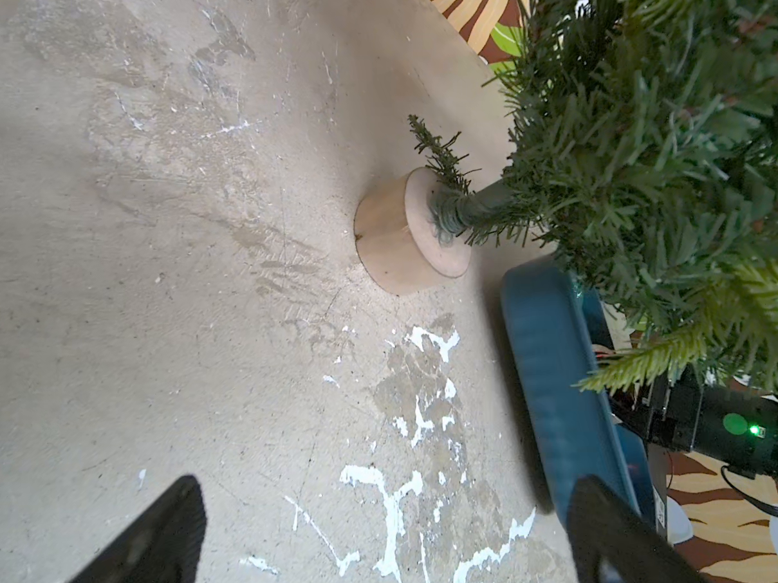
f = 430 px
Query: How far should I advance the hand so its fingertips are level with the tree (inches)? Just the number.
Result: 2.6
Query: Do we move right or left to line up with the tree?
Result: right
